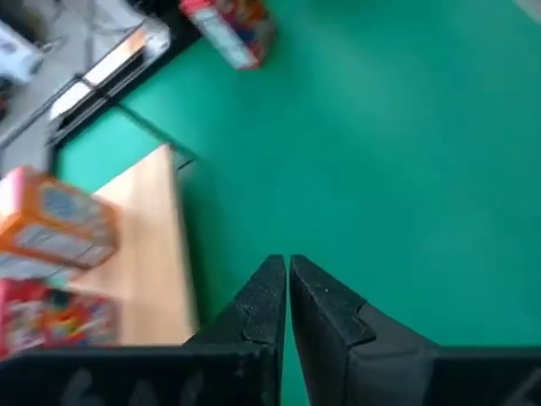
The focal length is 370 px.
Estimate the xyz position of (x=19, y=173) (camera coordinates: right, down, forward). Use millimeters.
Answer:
(-261, -31, 365)

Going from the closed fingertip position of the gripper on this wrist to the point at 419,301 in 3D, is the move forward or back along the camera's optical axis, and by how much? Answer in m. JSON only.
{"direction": "forward", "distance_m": 0.181}

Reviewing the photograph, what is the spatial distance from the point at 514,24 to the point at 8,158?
379.6 centimetres

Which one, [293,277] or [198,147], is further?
[198,147]

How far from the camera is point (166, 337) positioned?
344 millimetres

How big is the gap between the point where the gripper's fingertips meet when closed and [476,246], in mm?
232

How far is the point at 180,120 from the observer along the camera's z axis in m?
0.542

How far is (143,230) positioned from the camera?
16.56 inches

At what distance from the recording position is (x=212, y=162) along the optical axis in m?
0.472

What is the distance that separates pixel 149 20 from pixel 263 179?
440 millimetres

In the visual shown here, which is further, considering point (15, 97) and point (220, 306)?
point (15, 97)

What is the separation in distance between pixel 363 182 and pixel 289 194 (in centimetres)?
7.9

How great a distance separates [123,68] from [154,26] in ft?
0.316

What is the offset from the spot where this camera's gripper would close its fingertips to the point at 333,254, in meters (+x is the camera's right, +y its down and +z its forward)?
(0.053, 0.027, 0.232)

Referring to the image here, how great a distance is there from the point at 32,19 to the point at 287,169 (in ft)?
15.963

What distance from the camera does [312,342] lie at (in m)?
0.077

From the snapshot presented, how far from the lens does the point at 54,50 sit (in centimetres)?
362.0

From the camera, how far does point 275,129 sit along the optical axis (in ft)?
1.432

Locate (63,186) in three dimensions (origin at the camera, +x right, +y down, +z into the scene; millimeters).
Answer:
(-238, -19, 407)

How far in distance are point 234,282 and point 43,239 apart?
206 mm

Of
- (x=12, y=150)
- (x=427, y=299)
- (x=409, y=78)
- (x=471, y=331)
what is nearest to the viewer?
(x=471, y=331)

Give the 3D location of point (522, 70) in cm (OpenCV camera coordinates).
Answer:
(21.2, -11.2, 31.7)

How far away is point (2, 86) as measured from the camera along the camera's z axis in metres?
3.796

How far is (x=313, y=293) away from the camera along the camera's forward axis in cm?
7.9

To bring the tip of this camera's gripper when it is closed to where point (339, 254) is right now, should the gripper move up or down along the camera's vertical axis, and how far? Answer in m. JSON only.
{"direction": "down", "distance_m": 0.027}

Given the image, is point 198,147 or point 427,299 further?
point 198,147

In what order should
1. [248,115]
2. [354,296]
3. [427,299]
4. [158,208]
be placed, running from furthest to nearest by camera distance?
1. [248,115]
2. [158,208]
3. [427,299]
4. [354,296]
